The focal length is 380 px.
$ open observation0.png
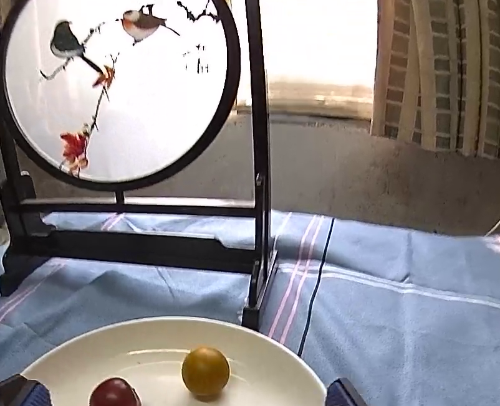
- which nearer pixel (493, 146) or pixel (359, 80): Pixel (493, 146).
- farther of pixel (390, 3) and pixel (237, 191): Pixel (237, 191).
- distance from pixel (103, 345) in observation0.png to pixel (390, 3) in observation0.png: 90.3 centimeters.
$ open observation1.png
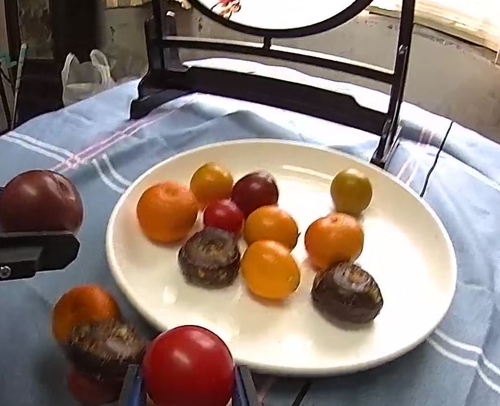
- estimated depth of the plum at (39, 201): 14.4 centimeters.
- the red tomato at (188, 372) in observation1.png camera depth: 9.8 centimeters.
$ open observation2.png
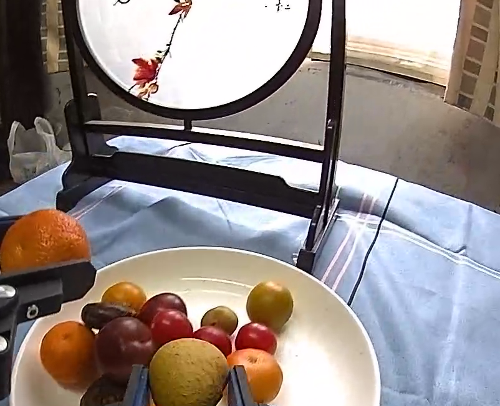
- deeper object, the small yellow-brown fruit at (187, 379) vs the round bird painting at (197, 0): The round bird painting.
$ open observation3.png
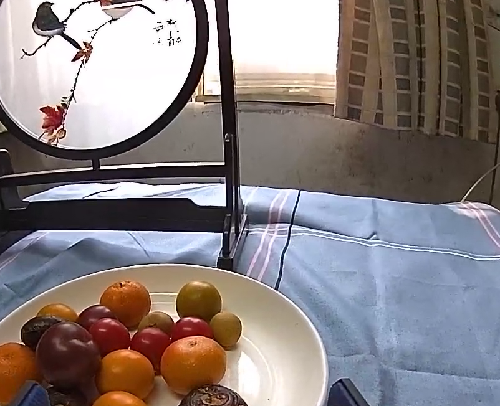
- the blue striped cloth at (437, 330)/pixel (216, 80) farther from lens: Pixel (216, 80).
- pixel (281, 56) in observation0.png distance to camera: 105.7 centimeters.
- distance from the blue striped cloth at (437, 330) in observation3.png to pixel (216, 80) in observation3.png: 94.9 centimeters.
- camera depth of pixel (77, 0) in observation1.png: 131.7 centimeters.
